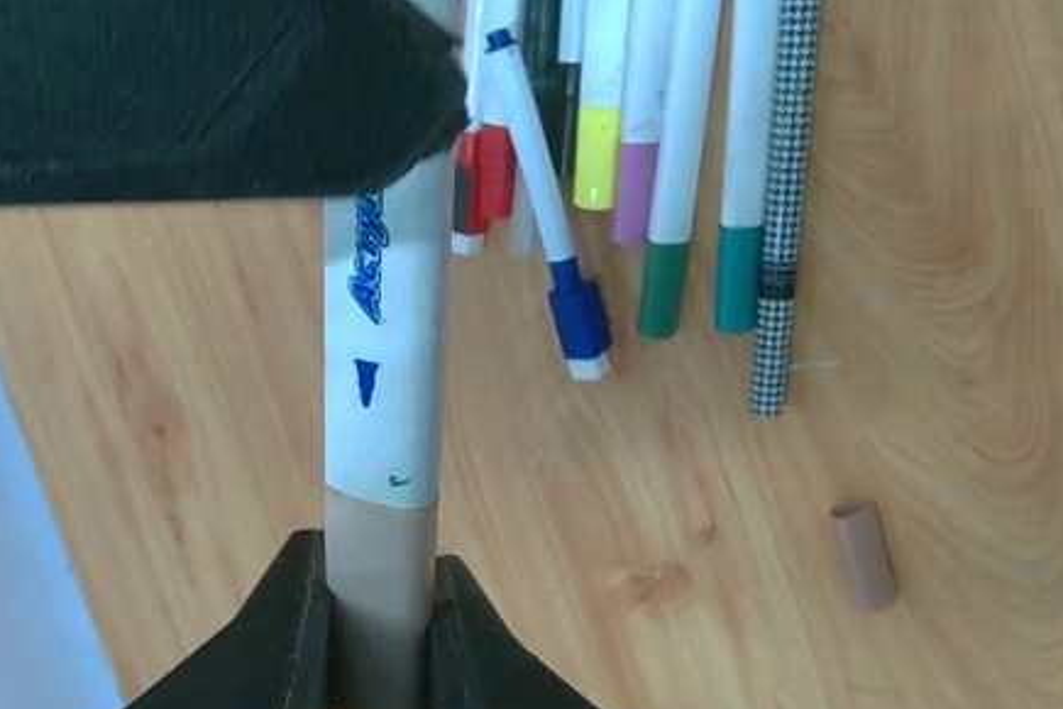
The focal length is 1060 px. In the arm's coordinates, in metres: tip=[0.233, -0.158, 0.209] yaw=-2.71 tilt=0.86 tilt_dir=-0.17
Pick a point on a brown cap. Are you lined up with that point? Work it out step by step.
Brown cap: pixel (382, 583)
Going straight down, the gripper lands at: (903, 289)
Error right in the picture ≈ 0.023 m (measured parallel to the ground, though from here the point appears left of the landing spot)
Error up in the picture ≈ 0.019 m (measured parallel to the ground, though from here the point appears below the landing spot)
Picture right, in the arm's axes = (cos(yaw), sin(yaw)) = (cos(-2.71), sin(-2.71)) = (-0.908, -0.418)
Picture up, in the arm's axes = (-sin(yaw), cos(yaw)) = (0.418, -0.908)
Move = error right · picture right + error up · picture up = 0.023 · (-0.908, -0.418) + 0.019 · (0.418, -0.908) = (-0.013, -0.027) m
Goal = tip + move = (0.233, -0.158) + (-0.013, -0.027) = (0.220, -0.185) m
Distance to move = √((-0.013)² + (-0.027)²) = 0.030 m
Lined up (within 0.02 m)? 0.030 ≥ 0.02, so no
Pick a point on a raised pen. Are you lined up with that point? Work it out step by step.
Raised pen: pixel (387, 326)
Going straight down, the gripper lands at: (903, 289)
Error right in the picture ≈ 0.023 m (measured parallel to the ground, though from here the point appears left of the landing spot)
Error up in the picture ≈ 0.047 m (measured parallel to the ground, though from here the point appears below the landing spot)
Picture right, in the arm's axes = (cos(yaw), sin(yaw)) = (cos(-2.71), sin(-2.71)) = (-0.908, -0.418)
Picture up, in the arm's axes = (-sin(yaw), cos(yaw)) = (0.418, -0.908)
Move = error right · picture right + error up · picture up = 0.023 · (-0.908, -0.418) + 0.047 · (0.418, -0.908) = (-0.001, -0.052) m
Goal = tip + move = (0.233, -0.158) + (-0.001, -0.052) = (0.232, -0.210) m
Distance to move = √((-0.001)² + (-0.052)²) = 0.052 m
Lined up (within 0.02 m)? 0.052 ≥ 0.02, so no
